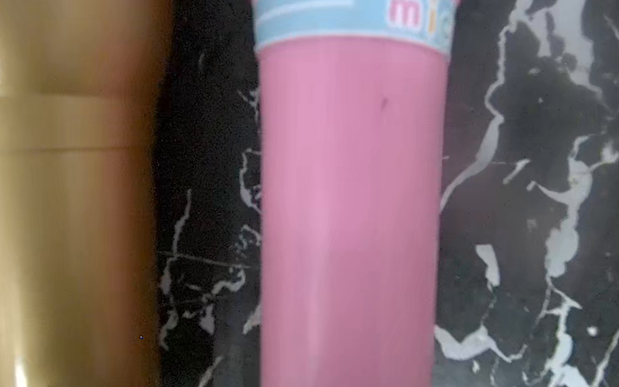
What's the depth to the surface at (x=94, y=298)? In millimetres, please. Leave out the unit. 82
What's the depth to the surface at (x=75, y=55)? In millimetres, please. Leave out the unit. 73
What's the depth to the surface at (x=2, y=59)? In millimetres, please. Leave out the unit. 70
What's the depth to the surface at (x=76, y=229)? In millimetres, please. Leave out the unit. 79
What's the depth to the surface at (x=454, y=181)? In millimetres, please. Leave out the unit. 109
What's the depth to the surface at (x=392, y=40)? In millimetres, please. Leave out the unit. 65
